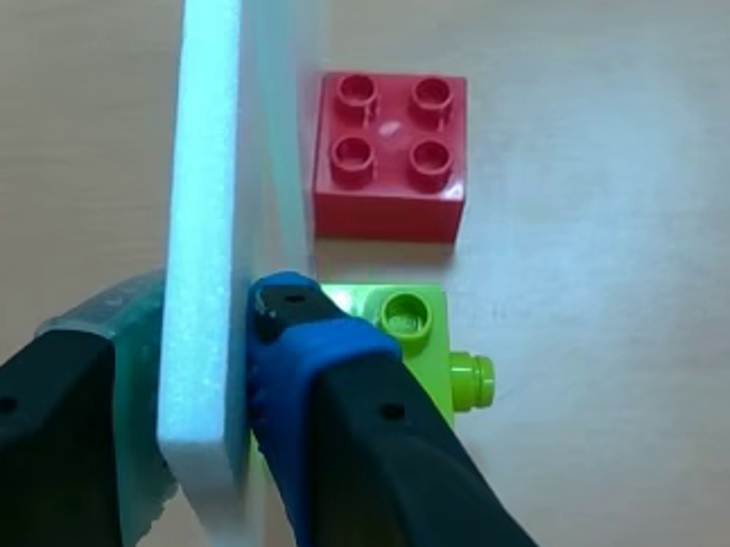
camera to the standing white leaf card at (224, 89) distance pls
Roughly 4.0 inches
The surface at (480, 511) and the surface at (145, 252): how much farther off is the second one?
Roughly 5.5 inches
Checking: how far is the surface at (342, 181) from my camera right now?
Roughly 7.6 inches
please estimate depth for the surface at (520, 478)
Roughly 7.4 inches
What's the camera's distance to the surface at (529, 10)?
Roughly 9.5 inches
How far into the scene is the surface at (455, 111), counting from the camera?
Roughly 8.0 inches
